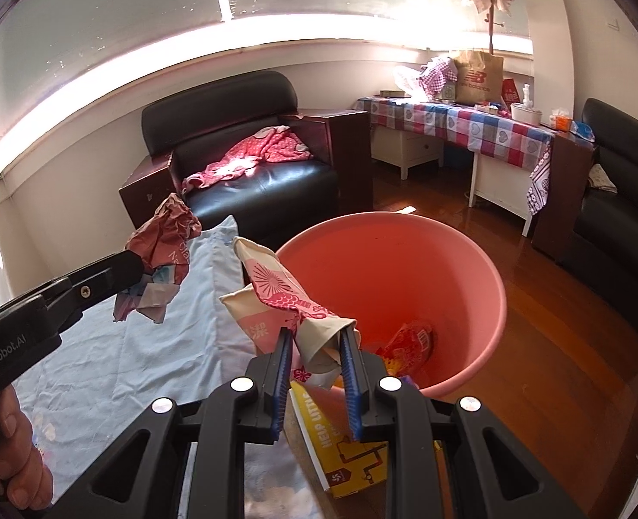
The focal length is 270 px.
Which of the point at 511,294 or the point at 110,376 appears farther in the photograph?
the point at 511,294

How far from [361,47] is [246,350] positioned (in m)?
1.893

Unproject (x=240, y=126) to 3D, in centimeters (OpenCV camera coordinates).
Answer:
(-38.3, -65.6, 114.8)

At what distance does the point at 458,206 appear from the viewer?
4.245ft

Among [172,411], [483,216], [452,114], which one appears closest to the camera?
[172,411]

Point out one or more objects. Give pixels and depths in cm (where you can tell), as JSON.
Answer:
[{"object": "yellow booklet", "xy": [339, 447], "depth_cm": 30.0}, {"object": "pink bucket", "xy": [478, 283], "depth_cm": 22.7}, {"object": "cream-and-pink printed bag", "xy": [280, 292], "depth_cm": 13.0}, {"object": "dark glossy wooden floor", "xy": [573, 348]}]

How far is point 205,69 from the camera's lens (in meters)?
1.027

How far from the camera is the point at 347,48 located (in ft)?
4.295

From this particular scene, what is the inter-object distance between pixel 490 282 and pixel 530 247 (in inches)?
43.61

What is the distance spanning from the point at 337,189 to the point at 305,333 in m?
0.902

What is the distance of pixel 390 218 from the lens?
296 millimetres

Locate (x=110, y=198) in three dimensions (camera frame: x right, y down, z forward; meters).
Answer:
(-1.173, -0.351, 1.128)

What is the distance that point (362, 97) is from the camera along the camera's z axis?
159.1cm

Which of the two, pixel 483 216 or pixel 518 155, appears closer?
pixel 518 155

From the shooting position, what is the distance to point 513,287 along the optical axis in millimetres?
794

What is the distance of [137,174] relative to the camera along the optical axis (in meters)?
0.736

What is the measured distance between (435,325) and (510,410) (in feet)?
1.627

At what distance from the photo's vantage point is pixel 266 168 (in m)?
1.009
